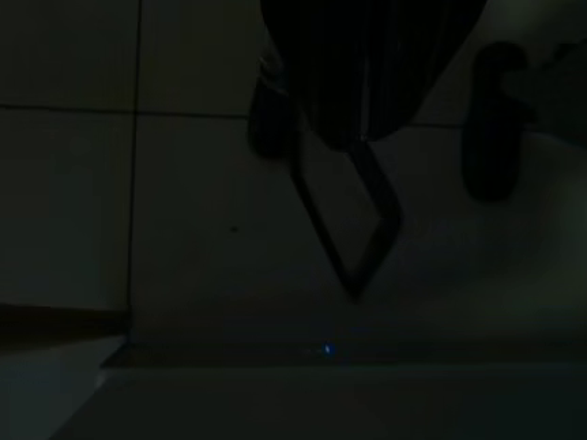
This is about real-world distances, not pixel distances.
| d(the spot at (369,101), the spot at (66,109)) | 65.5 cm. |
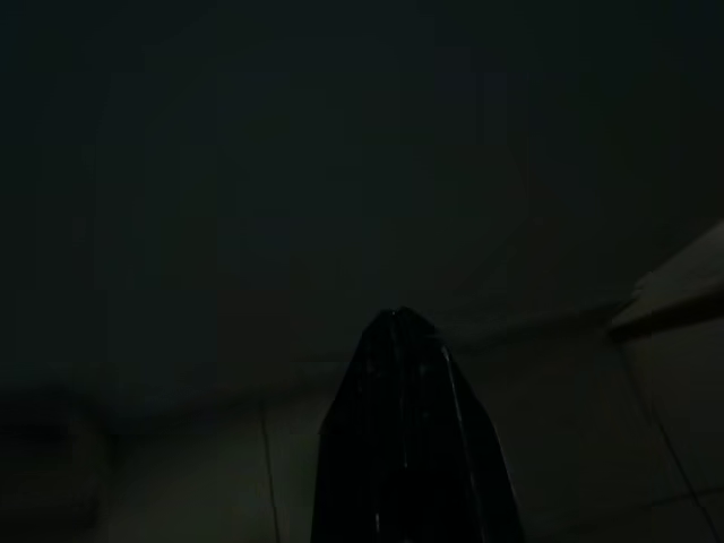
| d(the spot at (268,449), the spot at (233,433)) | 6.5 cm. |
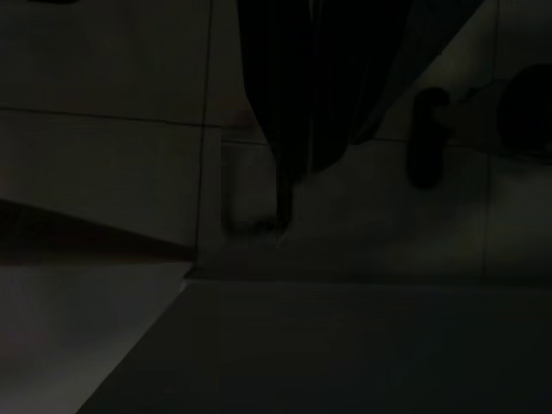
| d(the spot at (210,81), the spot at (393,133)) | 37.7 cm. |
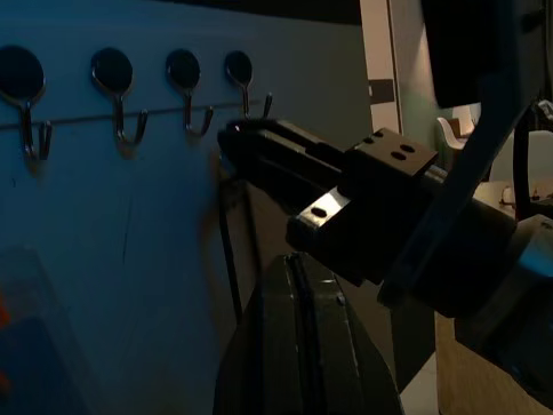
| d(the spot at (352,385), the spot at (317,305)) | 1.7 cm. |
